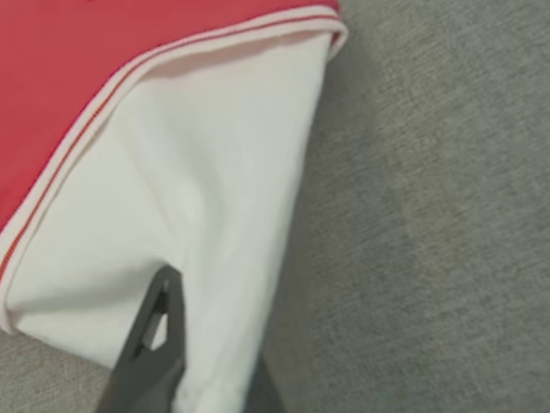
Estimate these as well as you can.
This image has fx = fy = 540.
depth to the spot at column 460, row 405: 4.6 inches
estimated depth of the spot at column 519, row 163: 5.3 inches
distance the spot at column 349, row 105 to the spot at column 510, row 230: 2.2 inches
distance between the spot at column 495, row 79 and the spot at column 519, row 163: 1.0 inches
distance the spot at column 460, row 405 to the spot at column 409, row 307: 0.9 inches
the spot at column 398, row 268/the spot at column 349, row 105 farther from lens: the spot at column 349, row 105
